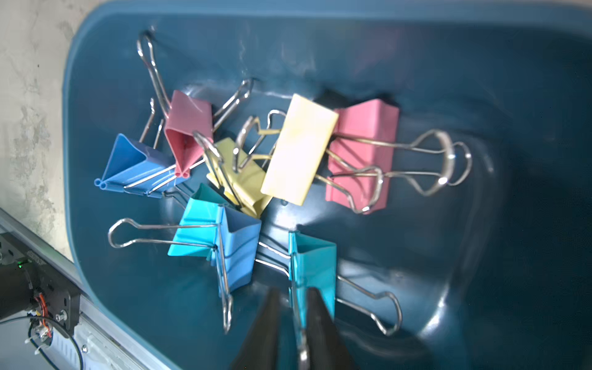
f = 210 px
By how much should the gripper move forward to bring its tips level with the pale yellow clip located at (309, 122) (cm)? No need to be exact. 5 cm
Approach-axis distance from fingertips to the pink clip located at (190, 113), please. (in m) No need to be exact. 0.08 m
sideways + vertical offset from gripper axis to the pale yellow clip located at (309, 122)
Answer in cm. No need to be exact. 1 cm to the right, then 7 cm up
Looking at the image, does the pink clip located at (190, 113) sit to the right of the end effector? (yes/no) no
